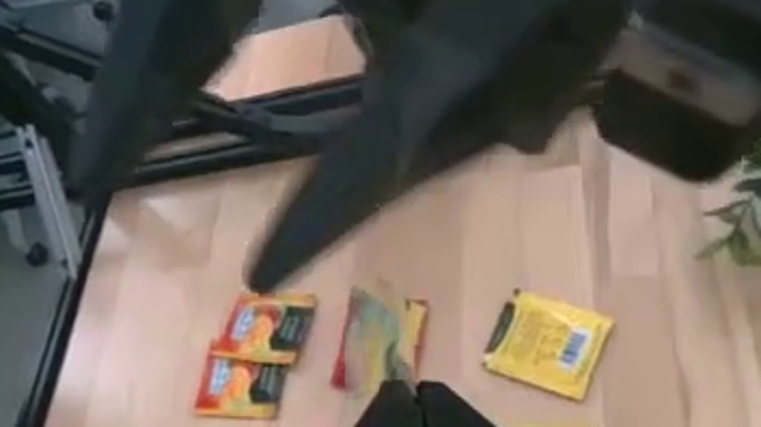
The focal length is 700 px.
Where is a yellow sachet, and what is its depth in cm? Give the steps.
Location: (548, 339)
Edges: (496, 326), (596, 359)
Size in the image = √((596 − 496)² + (359 − 326)²) = 105 px
True size ≈ 7.3 cm
Distance = focal length × true size ÷ size in the image = 700 × 7.3 ÷ 105 = 48.7 cm
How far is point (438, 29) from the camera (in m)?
0.125
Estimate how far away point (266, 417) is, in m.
0.544
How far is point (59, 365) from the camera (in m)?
0.651
